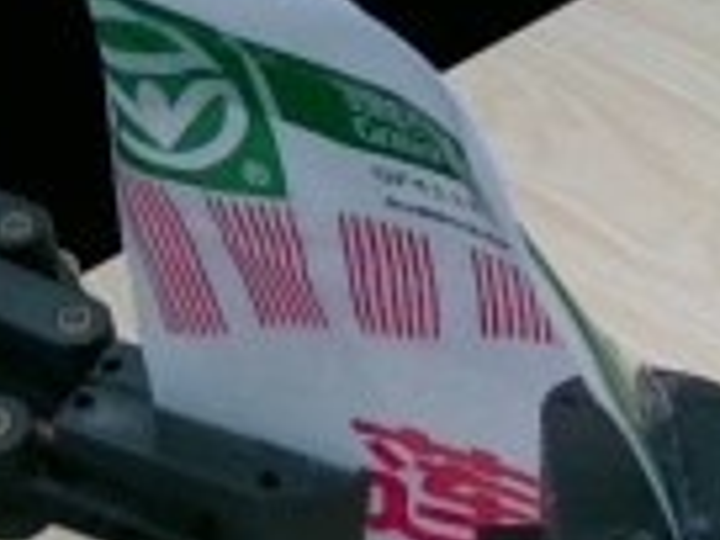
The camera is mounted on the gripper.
**Question:** Tell me the distance from the viewpoint to the spot at (283, 309). Measure in centimeters.
**Answer:** 14.1

**Question:** What's the z-distance of the spot at (659, 452) from the camera? Measure in centimeters.
**Answer:** 9.1

**Question:** Is the spot at (34, 510) at a shallower depth than the spot at (574, 468)?
**Answer:** no

**Question:** How far is the spot at (600, 103) to the spot at (436, 315)? Measure in centimeters.
**Answer:** 32.8

**Question:** The spot at (516, 129) — depth? Measure in centimeters.
**Answer:** 43.6

**Question:** Tell me how far into the scene the spot at (600, 103) sits, measured from the camera. Measure in centimeters.
**Answer:** 42.9

**Question:** What distance separates the spot at (436, 315) from the camera? Measure in centimeters.
**Answer:** 11.9

**Question:** How much distance lies between the spot at (34, 510) and the spot at (659, 452), point to point? Measure in centimeters.
**Answer:** 9.4

